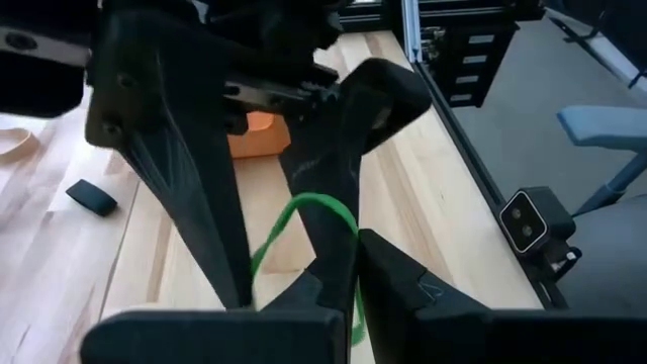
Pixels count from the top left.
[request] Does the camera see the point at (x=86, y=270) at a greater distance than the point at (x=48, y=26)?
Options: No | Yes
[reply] Yes
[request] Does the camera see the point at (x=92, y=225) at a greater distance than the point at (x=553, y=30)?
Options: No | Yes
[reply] No
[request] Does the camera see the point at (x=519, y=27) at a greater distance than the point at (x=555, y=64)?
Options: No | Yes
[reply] No
